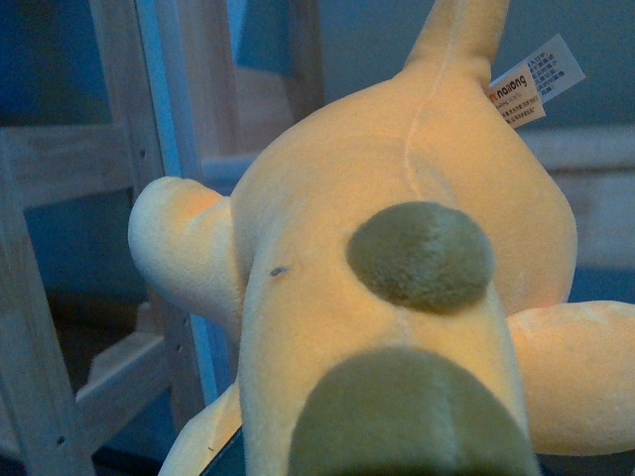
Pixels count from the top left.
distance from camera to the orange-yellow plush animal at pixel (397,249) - 6.0 cm
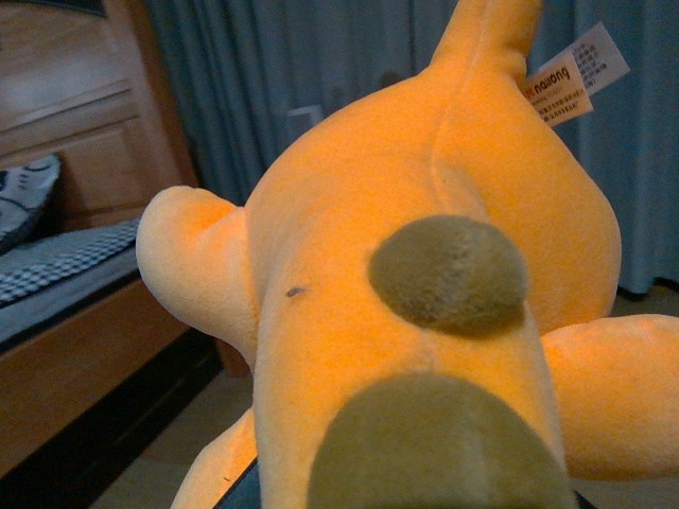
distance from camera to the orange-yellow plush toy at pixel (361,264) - 7.0 cm
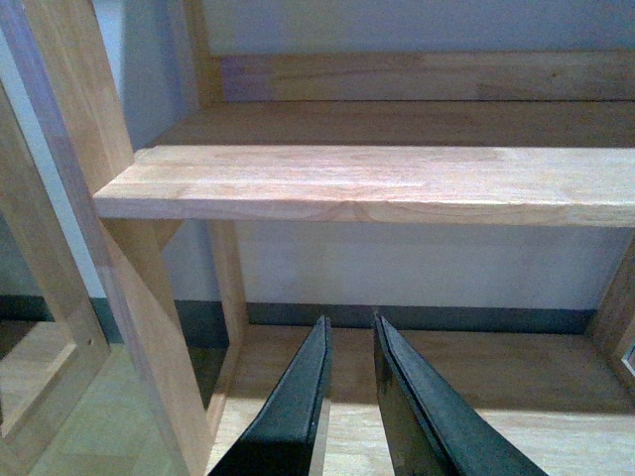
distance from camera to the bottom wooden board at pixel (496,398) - 59.7 cm
